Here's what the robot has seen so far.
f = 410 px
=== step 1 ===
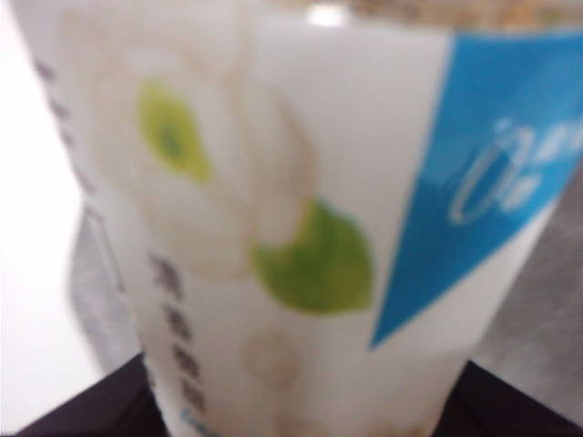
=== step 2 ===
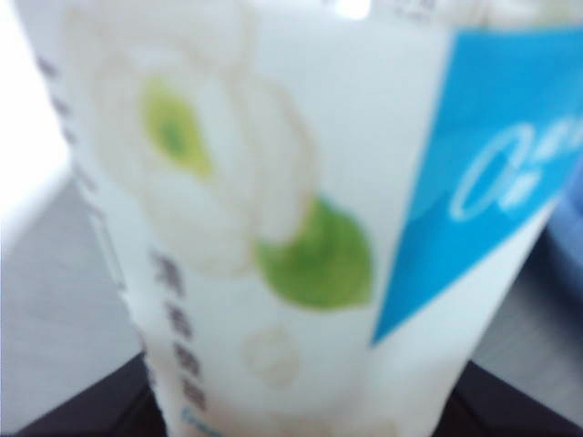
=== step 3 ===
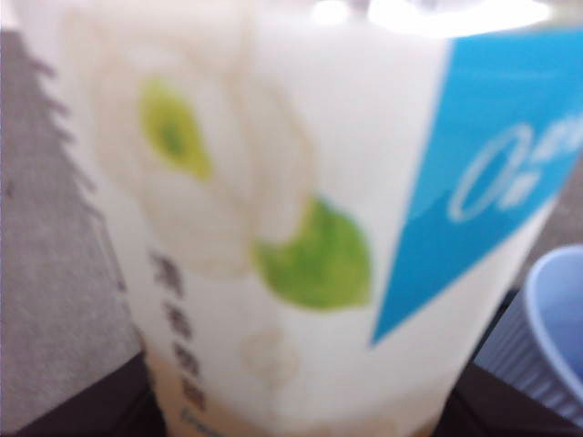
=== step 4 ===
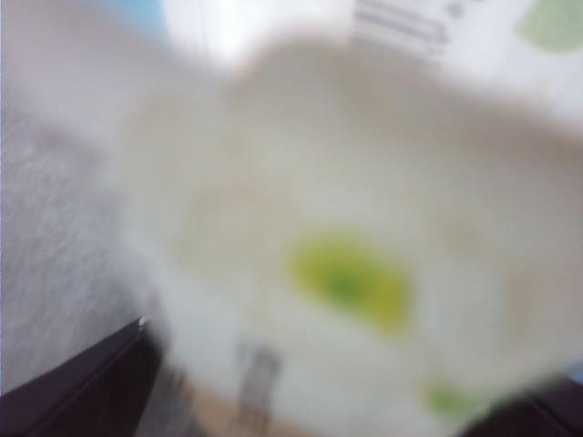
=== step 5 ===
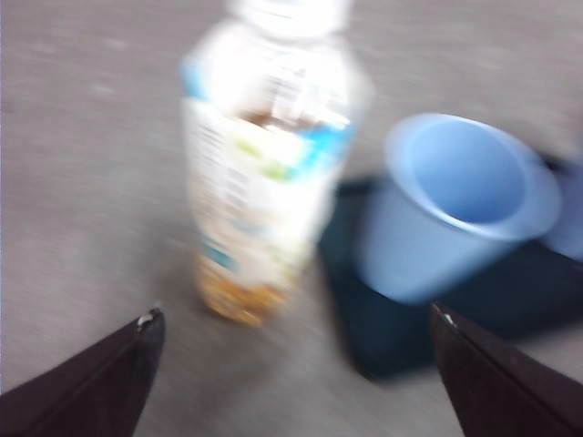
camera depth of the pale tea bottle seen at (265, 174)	5.8 in.
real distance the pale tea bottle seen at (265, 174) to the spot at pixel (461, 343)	3.3 in.
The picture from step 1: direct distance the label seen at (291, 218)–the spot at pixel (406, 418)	1.4 in.
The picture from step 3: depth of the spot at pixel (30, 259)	10.7 in.
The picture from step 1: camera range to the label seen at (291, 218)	2.0 in.
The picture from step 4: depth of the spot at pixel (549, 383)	3.1 in.
